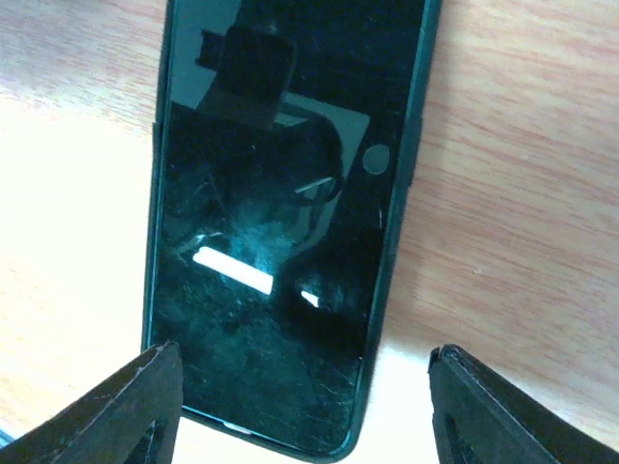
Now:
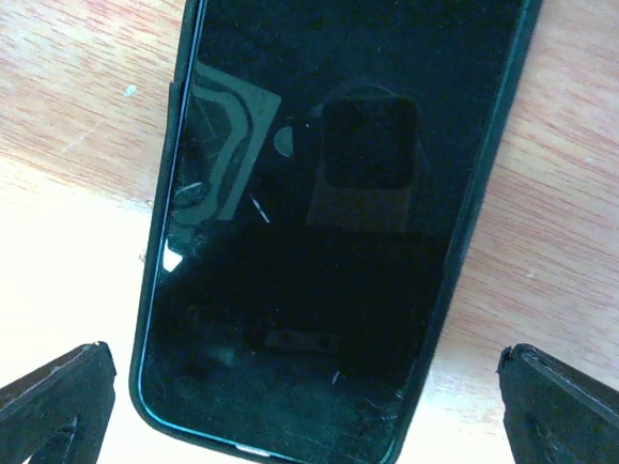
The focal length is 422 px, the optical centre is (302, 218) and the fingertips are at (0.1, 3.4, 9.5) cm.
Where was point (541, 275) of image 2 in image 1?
[489, 271]
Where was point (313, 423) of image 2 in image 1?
[282, 405]
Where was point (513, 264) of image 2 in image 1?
[460, 261]
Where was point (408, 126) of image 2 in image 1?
[333, 147]
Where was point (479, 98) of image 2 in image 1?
[392, 112]
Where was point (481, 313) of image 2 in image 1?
[434, 309]
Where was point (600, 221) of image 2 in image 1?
[543, 216]
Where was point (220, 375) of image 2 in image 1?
[205, 360]
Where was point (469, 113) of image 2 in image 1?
[386, 123]
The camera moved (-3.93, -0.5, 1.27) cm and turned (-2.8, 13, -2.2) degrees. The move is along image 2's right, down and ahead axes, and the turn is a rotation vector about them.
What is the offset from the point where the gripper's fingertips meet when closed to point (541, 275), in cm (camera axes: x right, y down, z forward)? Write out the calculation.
Match in image 1: (489, 271)
Lens distortion: small
Without the rotation = (489, 271) rotated by (2.8, -13, 2.2) degrees = (381, 252)
Disparity in x = 381 - 541 = -160 px
Pixels from centre = 381 - 302 = 79 px
Depth = (focal length * move right - pixels from centre * move ahead) / disparity = (422 * (-3.93) - 79 * 1.27) / (-160) = (-1658.46 - 100.33) / (-160) = -1758.79 / (-160) = 11.0 cm
Right of the camera = (x - centre x) * depth / focal length = (541 - 302) * 11.0 / 422 = 6.2 cm
Down from the camera = (y - centre y) * depth / focal length = (275 - 218) * 11.0 / 422 = 1.5 cm
Offset = (right, down, depth) - fingertips = (6.2, 1.5, 11.0) - (0.1, 3.4, 9.5) = (6.1, -1.9, 1.5) cm
Would closing now pinch that exact spot? no
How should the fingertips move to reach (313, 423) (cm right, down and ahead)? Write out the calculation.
Match in image 1: (282, 405)
Lens distortion: small
Without the rotation = (282, 405) rotated by (2.8, -13, 2.2) degrees = (178, 385)
Disparity in x = 178 - 313 = -135 px
Pixels from centre = 178 - 302 = -124 px
Depth = (focal length * move right - pixels from centre * move ahead) / disparity = (422 * (-3.93) - (-124) * 1.27) / (-135) = (-1658.46 - (-157.48)) / (-135) = -1500.98 / (-135) = 11.1 cm
Right of the camera = (x - centre x) * depth / focal length = (313 - 302) * 11.1 / 422 = 0.3 cm
Down from the camera = (y - centre y) * depth / focal length = (423 - 218) * 11.1 / 422 = 5.4 cm
Offset = (right, down, depth) - fingertips = (0.3, 5.4, 11.1) - (0.1, 3.4, 9.5) = (0.2, 2.0, 1.6) cm
Would closing now pinch that exact spot? no
